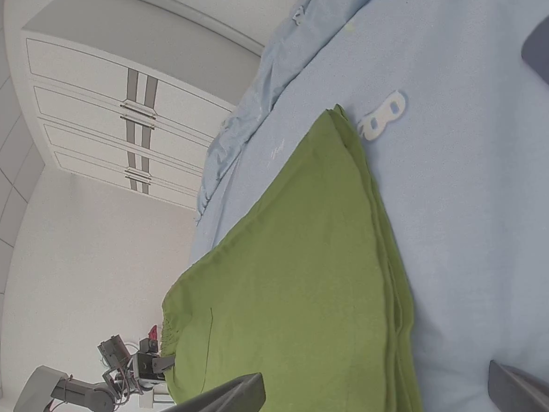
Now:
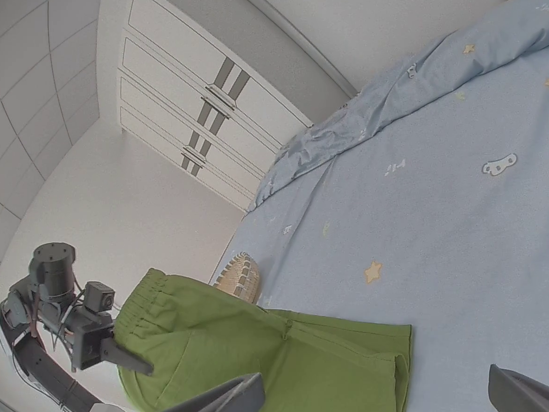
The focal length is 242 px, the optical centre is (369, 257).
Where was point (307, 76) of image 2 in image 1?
[222, 57]
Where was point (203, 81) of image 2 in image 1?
[117, 100]
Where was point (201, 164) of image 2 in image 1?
[148, 181]
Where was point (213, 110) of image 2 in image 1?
[136, 125]
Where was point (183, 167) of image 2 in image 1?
[133, 189]
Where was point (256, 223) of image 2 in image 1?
[199, 236]
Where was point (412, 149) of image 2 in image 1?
[294, 120]
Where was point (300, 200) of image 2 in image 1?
[219, 207]
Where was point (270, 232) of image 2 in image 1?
[203, 249]
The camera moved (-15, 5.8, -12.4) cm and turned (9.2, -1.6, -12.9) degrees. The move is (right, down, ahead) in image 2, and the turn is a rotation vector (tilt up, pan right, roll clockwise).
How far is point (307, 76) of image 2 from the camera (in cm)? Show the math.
In image 1: (222, 57)
Lens distortion: too large to triangulate
Depth ~ 132.7 cm
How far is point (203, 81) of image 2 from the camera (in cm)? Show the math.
In image 1: (117, 100)
Lens distortion: too large to triangulate
Depth ~ 112.0 cm
